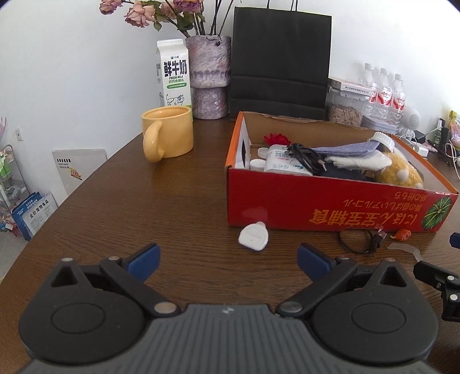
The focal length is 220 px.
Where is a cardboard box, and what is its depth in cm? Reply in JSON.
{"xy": [288, 201], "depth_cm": 20.0}
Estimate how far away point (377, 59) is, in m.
0.463
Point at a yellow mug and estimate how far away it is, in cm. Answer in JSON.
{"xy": [166, 126], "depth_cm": 33.9}
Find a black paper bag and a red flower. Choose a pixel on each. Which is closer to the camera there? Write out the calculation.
Black paper bag: at (280, 49), depth ≈ 44.4 cm
Red flower: at (275, 138), depth ≈ 36.0 cm
Depths: 36.0 < 44.4
Closer: red flower
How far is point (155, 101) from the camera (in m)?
0.670
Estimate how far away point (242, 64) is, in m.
0.482
